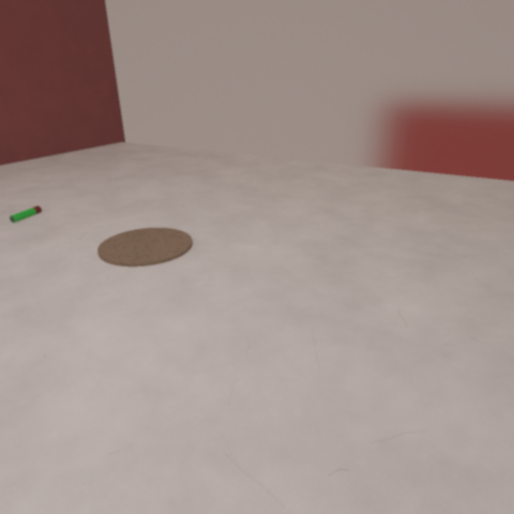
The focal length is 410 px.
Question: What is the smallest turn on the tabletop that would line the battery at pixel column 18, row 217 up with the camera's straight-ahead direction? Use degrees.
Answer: 19°

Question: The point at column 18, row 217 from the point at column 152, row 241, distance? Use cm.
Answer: 20.7cm

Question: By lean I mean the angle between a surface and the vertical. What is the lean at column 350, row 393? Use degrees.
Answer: 90°

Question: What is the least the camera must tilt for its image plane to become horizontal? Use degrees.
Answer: 65°

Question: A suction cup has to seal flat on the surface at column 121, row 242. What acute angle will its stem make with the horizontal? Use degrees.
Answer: 90°

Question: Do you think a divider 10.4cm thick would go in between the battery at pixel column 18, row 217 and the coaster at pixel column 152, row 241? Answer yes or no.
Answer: Yes

